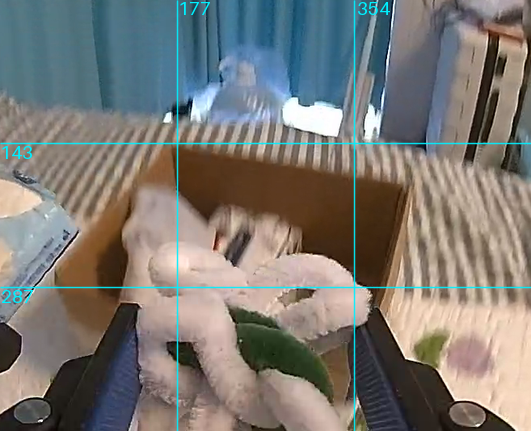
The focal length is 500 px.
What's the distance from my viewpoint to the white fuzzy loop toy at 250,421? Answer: 0.3 ft
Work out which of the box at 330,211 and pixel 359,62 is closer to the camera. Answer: the box at 330,211
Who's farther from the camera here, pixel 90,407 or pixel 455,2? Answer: pixel 455,2
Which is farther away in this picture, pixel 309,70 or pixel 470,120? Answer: pixel 309,70
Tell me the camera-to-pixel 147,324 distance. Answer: 0.4 ft
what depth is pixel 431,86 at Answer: 6.6 ft
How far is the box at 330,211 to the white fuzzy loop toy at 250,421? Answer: 1.1 ft
